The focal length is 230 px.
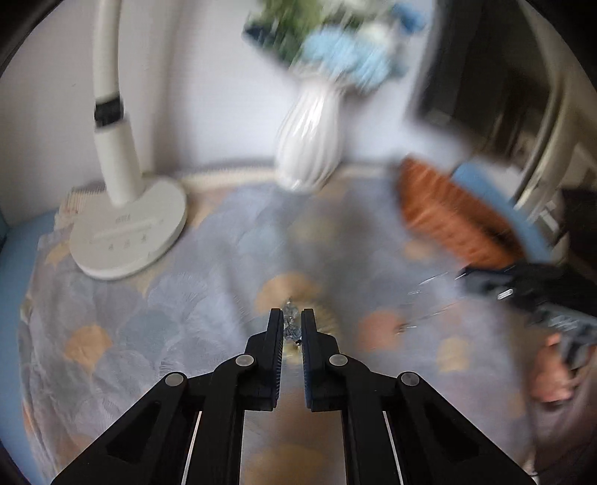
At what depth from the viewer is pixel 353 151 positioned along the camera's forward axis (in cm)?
41.2

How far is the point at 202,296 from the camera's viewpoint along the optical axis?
0.185 metres

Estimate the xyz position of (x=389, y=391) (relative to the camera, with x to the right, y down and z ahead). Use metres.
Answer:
(0.033, 0.047, 0.064)

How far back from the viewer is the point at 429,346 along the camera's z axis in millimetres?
185

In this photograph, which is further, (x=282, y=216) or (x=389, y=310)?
(x=282, y=216)

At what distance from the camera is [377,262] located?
0.248 m

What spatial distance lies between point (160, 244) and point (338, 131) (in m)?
0.241

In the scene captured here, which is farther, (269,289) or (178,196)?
(178,196)

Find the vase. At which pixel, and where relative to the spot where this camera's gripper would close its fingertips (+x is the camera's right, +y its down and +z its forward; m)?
(311, 146), offset (0.022, -0.165, 0.123)

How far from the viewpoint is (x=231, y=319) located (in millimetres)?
176

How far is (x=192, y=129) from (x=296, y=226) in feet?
0.688

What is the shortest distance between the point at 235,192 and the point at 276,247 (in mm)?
104

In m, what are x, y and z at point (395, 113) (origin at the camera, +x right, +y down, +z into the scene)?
(0.207, -0.286, 0.368)

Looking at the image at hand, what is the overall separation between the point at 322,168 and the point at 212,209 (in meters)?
0.147

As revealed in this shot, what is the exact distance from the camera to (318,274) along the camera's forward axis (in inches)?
8.81

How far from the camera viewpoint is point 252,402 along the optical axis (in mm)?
66

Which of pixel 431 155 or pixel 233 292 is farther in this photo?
pixel 431 155

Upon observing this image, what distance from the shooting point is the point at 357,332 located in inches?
7.39
